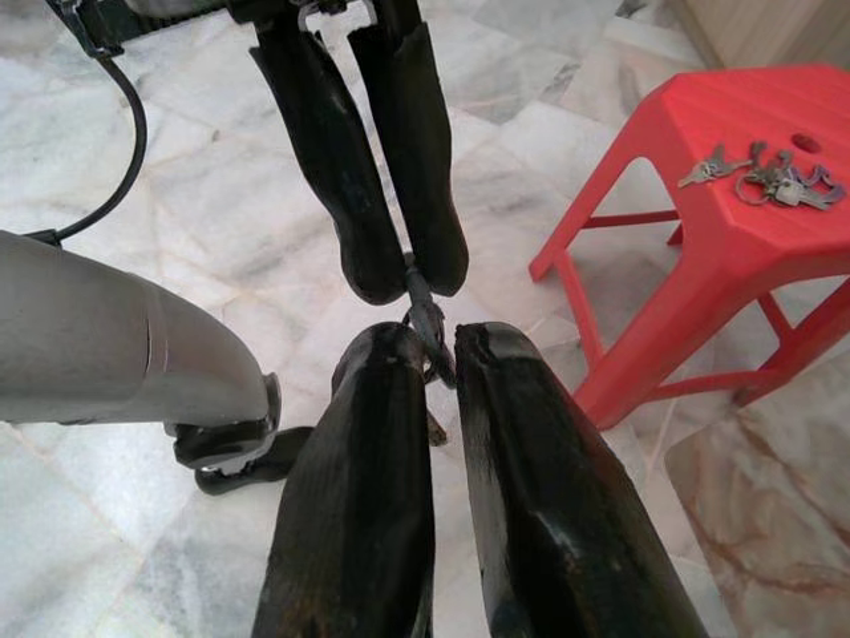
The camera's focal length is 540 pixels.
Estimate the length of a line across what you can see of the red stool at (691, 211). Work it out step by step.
Physical size ≈ 44.7 cm
Endpoints: (684, 74), (702, 391)
Size in the image = √((702 − 684)² + (391 − 74)²) = 318 px
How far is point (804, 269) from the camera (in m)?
0.558
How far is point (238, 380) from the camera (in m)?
0.410
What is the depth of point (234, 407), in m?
0.421
